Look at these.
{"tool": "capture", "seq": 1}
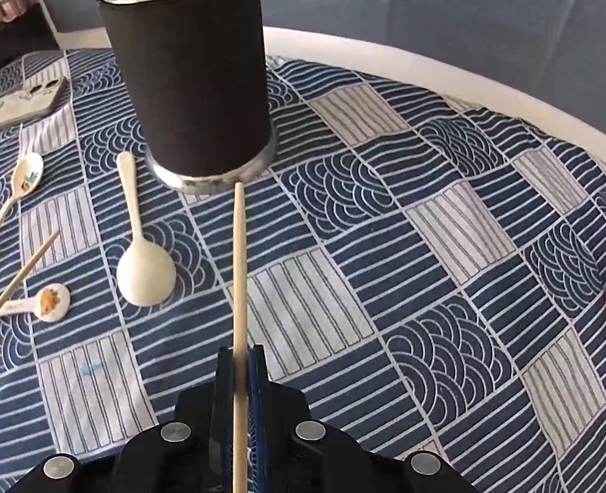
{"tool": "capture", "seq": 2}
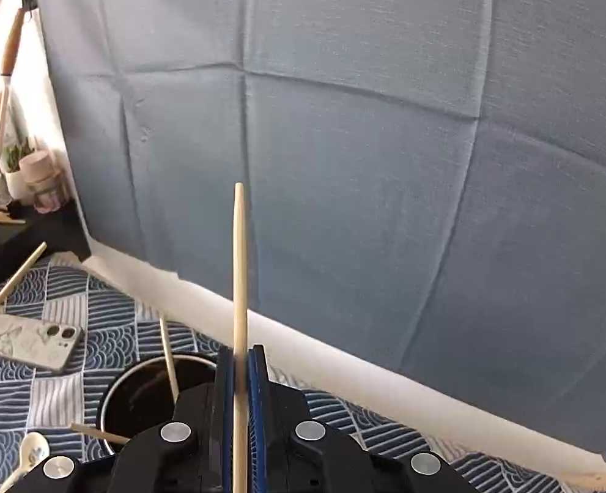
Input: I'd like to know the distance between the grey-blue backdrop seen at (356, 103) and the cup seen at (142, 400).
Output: About 285 mm.
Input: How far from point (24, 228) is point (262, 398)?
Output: About 627 mm.
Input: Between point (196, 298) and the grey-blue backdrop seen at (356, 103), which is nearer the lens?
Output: The grey-blue backdrop seen at (356, 103).
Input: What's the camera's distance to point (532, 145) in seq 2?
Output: About 241 mm.
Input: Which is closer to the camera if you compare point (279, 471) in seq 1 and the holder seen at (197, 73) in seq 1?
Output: Point (279, 471) in seq 1.
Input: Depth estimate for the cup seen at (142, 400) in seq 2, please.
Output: About 240 mm.
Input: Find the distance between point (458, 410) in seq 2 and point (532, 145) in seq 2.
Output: About 313 mm.
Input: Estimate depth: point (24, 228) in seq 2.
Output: About 513 mm.
